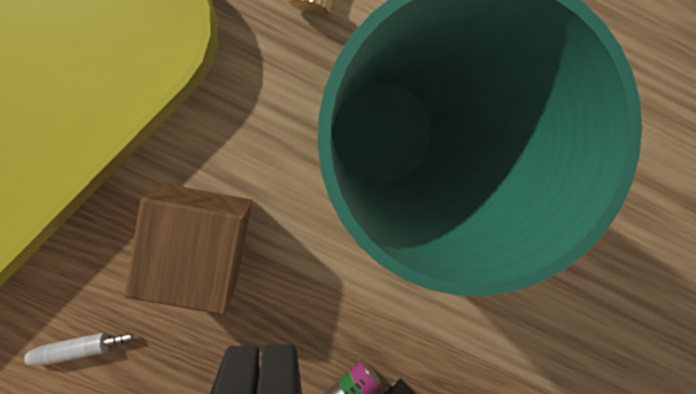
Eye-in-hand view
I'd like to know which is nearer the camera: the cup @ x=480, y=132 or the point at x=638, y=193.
The cup @ x=480, y=132, by the look of it.
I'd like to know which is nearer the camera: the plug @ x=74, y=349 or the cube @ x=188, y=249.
The cube, by the look of it.
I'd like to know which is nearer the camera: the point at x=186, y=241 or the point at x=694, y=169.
The point at x=186, y=241, by the look of it.
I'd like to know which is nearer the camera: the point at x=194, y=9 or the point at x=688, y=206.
The point at x=194, y=9, by the look of it.
